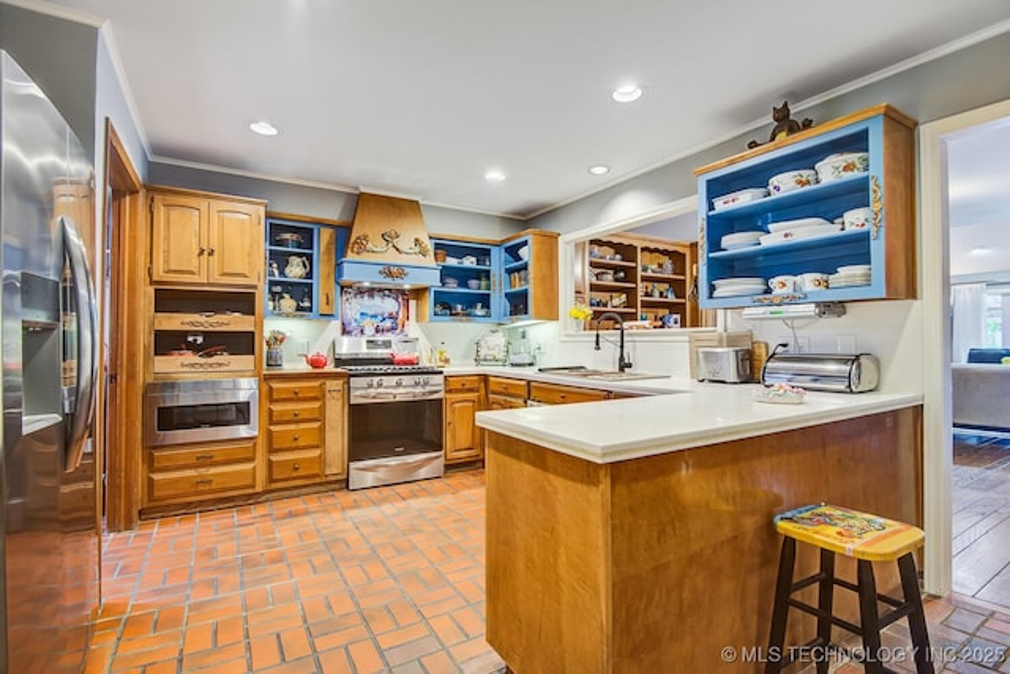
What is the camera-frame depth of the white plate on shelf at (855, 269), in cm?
223.6
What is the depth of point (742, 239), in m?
2.798
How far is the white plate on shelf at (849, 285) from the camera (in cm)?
228.3
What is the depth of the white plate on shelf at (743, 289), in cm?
276.4
